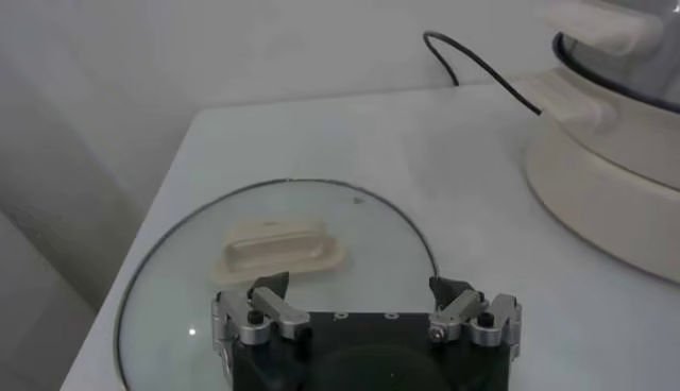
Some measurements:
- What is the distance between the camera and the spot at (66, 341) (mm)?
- 666 mm.
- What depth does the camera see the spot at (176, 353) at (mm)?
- 275 mm.
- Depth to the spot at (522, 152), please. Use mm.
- 459 mm.
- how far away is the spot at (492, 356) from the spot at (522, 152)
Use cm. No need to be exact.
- 39 cm.
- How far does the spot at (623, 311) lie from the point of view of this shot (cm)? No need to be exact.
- 29 cm.
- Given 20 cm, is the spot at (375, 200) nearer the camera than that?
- No.
